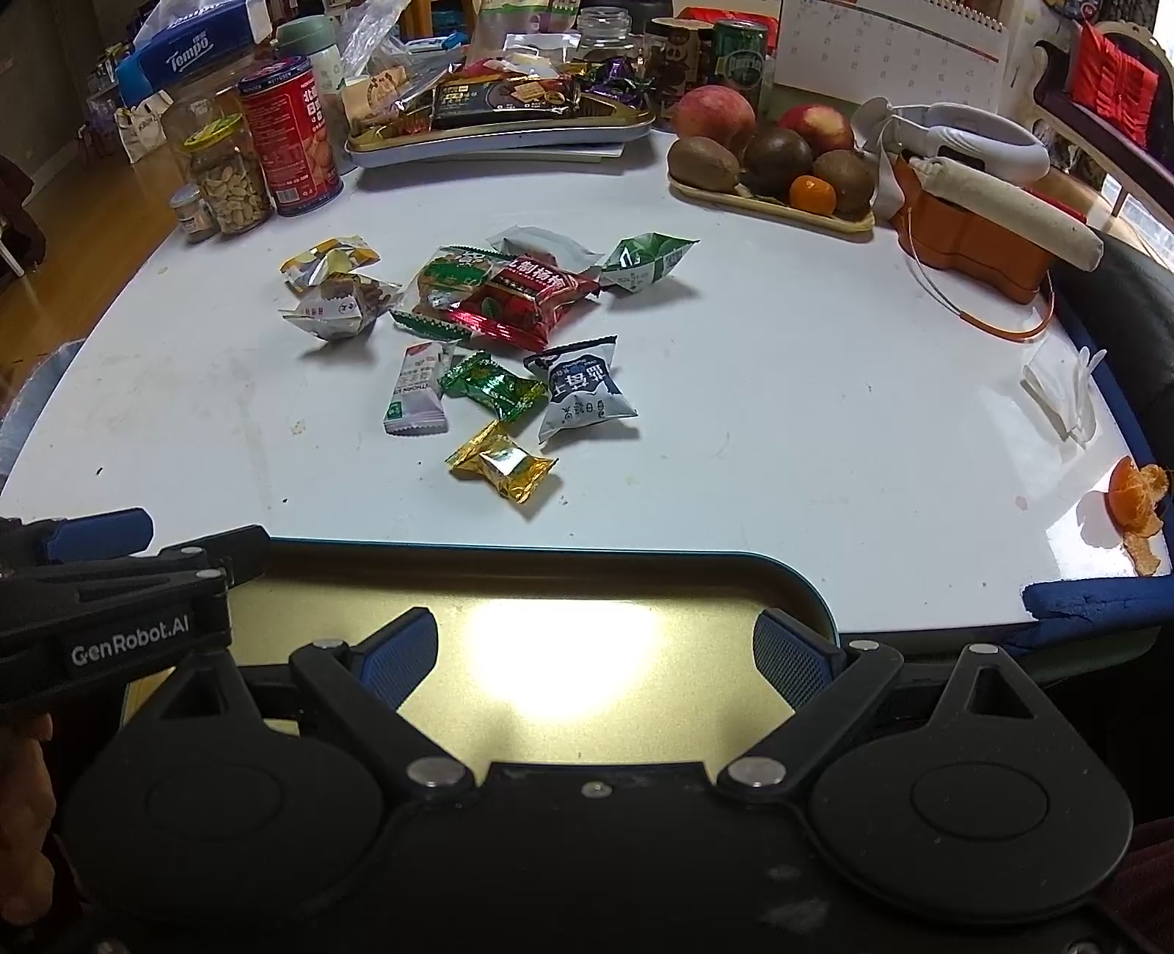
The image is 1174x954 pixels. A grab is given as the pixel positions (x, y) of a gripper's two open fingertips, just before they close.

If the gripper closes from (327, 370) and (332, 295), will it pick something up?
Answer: Yes

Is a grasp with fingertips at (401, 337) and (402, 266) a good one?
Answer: No

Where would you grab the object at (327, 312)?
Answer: [[312, 361], [386, 276]]

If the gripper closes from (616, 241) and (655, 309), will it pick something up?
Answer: Yes

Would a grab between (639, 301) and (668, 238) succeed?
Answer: No

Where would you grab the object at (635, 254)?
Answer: [[594, 295], [698, 280]]

